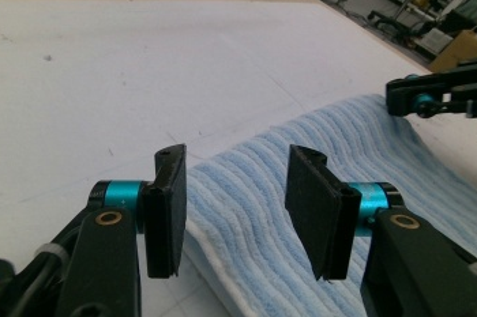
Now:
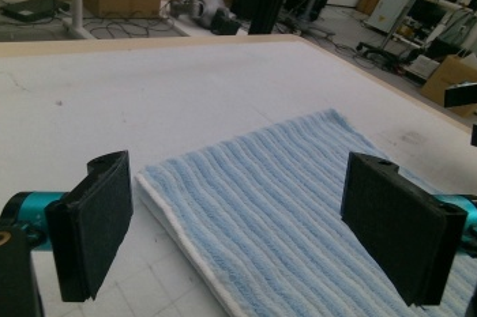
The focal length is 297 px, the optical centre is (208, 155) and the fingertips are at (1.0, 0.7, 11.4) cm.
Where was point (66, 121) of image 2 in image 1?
[55, 80]
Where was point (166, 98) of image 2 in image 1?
[173, 59]
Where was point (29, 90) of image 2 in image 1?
[12, 40]
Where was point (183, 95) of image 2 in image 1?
[191, 57]
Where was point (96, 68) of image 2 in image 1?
[91, 19]
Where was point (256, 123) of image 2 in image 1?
[273, 94]
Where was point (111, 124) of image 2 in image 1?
[109, 86]
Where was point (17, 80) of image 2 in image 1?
out of view
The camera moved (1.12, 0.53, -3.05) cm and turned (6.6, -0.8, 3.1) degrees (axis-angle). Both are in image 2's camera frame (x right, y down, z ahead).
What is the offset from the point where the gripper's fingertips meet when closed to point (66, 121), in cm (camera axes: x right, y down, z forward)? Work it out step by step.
In image 1: (55, 80)
Lens distortion: small
Corrected for the turn = (55, 80) rotated by (-6.6, 0.8, -3.1) degrees = (60, 124)
Shift in x = 60 - 66 = -6 px, too small to triangulate
Depth by eye ~ 24.3 cm
Right of the camera ~ -11.8 cm
Down from the camera ~ -2.8 cm
From the fingertips = (right, down, depth) - fingertips = (-11.8, -2.8, 24.3) - (1.0, 0.7, 11.4) = (-12.8, -3.5, 12.9) cm
Between the fingers? no
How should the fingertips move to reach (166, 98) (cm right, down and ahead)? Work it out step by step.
In image 1: (173, 59)
Lens distortion: small
Corrected for the turn = (173, 59) rotated by (-6.6, 0.8, -3.1) degrees = (174, 98)
Shift in x = 174 - 166 = 8 px, too small to triangulate
Depth by eye ~ 30.9 cm
Right of the camera = (x - centre x) * depth / focal length = (166 - 208) * 30.9 / 297 = -4.4 cm
Down from the camera = (y - centre y) * depth / focal length = (98 - 155) * 30.9 / 297 = -5.9 cm
From the fingertips = (right, down, depth) - fingertips = (-4.4, -5.9, 30.9) - (1.0, 0.7, 11.4) = (-5.4, -6.6, 19.5) cm
Between the fingers? no
